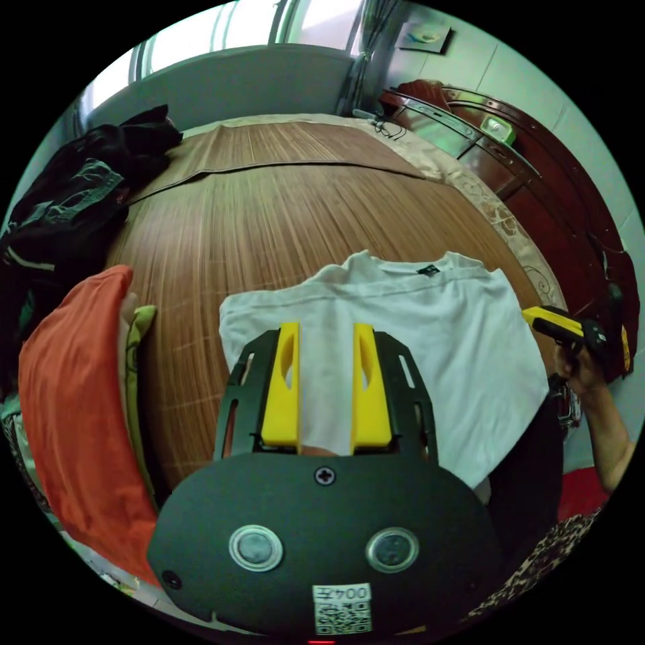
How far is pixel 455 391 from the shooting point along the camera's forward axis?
0.249 metres

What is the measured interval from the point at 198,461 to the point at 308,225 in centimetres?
42.2

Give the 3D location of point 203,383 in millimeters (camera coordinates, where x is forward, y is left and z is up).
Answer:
(207, 154, -70)

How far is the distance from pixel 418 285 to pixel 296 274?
0.213 m

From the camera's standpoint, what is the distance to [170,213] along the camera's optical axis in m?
0.304

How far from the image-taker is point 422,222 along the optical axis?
0.421 m

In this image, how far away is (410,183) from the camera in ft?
1.708

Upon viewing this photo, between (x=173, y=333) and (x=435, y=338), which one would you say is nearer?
(x=173, y=333)

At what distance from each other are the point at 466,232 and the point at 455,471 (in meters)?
0.647

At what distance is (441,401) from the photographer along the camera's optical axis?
238 millimetres

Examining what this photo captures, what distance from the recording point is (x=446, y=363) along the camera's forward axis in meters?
0.263

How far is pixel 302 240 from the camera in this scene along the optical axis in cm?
32.3

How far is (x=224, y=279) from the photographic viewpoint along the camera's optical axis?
0.267 m

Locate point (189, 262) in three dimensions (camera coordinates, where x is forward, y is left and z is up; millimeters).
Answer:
(268, 232, 114)

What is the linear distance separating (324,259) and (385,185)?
39.7 centimetres

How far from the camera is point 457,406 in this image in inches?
9.46

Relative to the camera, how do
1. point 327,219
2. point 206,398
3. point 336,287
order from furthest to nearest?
point 327,219
point 336,287
point 206,398

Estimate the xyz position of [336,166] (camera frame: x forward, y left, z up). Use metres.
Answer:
(0.463, -0.037, 0.505)

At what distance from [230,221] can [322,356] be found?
0.318 m

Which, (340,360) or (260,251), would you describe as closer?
(340,360)

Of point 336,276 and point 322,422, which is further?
point 336,276

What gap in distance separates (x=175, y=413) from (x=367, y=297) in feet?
1.045

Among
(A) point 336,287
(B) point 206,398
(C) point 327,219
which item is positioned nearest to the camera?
(B) point 206,398
